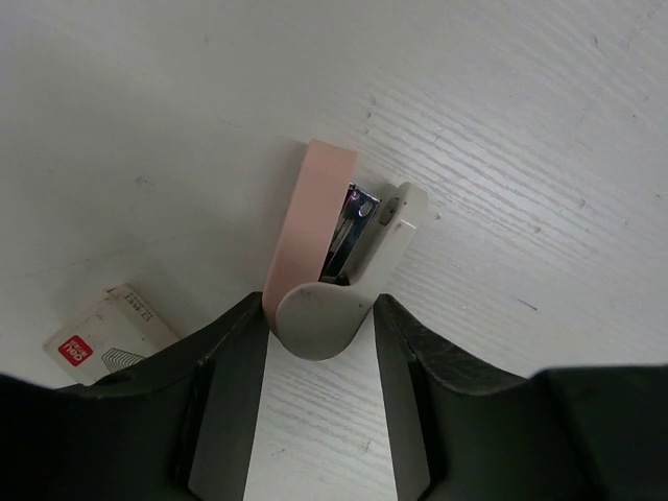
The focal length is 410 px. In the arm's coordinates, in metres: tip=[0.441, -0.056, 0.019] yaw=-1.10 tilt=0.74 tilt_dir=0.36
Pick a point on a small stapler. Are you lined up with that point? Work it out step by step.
Small stapler: pixel (334, 262)
Spot straight below the gripper: (320, 300)
Offset right in the image: about 0.005 m
Offset up in the image: about 0.016 m
Image right, in the arm's axes = (cos(yaw), sin(yaw)) = (cos(-1.10), sin(-1.10)) = (0.454, -0.891)
Image up, in the arm's axes = (-sin(yaw), cos(yaw)) = (0.891, 0.454)
Move = offset right * image right + offset up * image up = 0.005 * (0.454, -0.891) + 0.016 * (0.891, 0.454) = (0.017, 0.003) m
Goal = tip + move = (0.441, -0.056) + (0.017, 0.003) = (0.458, -0.053) m
Distance to move = sqrt(0.017^2 + 0.003^2) = 0.017 m
Lined up (within 0.02 m)? 0.017 < 0.02, so yes
